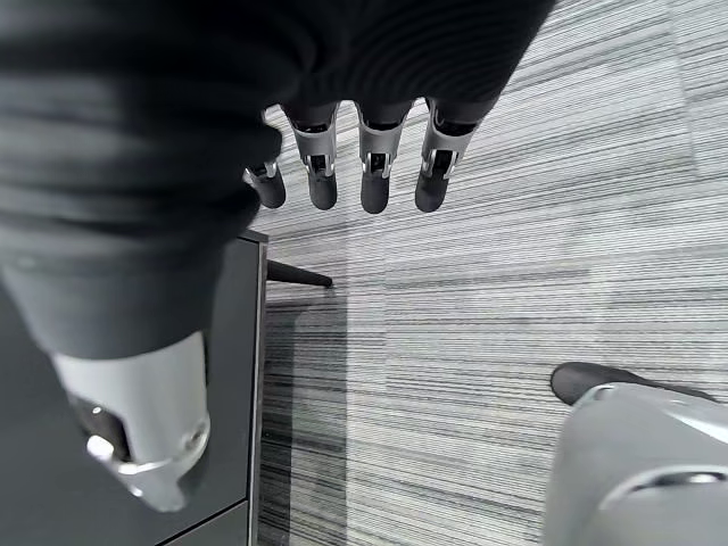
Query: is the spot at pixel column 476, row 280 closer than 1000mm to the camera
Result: yes
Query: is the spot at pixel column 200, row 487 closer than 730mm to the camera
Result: yes
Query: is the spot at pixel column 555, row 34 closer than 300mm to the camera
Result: no
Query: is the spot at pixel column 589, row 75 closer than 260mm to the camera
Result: no
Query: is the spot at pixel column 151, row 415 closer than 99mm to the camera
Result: yes
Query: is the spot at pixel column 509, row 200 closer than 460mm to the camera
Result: no
